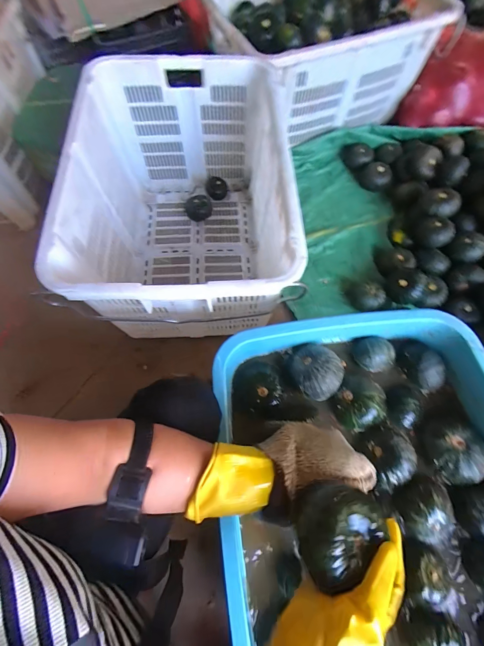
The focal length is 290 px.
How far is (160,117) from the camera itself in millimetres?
774

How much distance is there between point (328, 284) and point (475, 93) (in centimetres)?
82.0

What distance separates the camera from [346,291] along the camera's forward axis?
84.8 cm

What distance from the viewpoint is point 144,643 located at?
0.997ft

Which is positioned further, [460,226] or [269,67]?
[460,226]

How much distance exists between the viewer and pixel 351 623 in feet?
0.79

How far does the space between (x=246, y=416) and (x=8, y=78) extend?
3.527 ft

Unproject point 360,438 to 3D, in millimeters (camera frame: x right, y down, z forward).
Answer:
(203, 197, 488)

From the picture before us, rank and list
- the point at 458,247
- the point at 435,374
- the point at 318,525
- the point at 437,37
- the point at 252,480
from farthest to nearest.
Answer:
the point at 437,37 > the point at 458,247 > the point at 435,374 > the point at 252,480 > the point at 318,525

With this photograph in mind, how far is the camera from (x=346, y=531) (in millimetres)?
283

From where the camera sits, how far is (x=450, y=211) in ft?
2.74

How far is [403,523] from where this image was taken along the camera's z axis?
0.43m

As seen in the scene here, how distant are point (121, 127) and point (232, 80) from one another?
310mm

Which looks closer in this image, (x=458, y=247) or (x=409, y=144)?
(x=458, y=247)

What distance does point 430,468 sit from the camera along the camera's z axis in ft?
1.52

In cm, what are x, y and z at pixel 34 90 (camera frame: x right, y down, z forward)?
(-57.7, -64.7, 79.5)

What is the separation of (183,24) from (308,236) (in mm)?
799

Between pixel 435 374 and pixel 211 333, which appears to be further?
pixel 211 333

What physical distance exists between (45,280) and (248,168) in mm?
719

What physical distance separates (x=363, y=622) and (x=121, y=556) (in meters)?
0.22

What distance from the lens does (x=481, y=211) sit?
818 millimetres

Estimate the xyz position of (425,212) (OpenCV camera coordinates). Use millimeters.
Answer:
(549, -332, 857)

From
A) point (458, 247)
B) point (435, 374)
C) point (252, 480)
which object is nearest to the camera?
point (252, 480)
